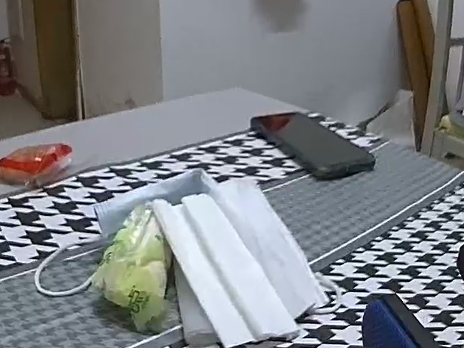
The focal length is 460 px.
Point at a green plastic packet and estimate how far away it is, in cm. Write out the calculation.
Pixel: (132, 276)
Edge pixels: (107, 250), (167, 279)
Apparent size = √((167 − 107)² + (279 − 250)²) = 67 px
Physical size ≈ 4.1 cm
Distance from the camera = focal length × physical size ÷ apparent size = 460 × 4.1 ÷ 67 = 28.1 cm
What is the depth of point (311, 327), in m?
0.261
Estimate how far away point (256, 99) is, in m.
0.688
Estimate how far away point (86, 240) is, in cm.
36.0
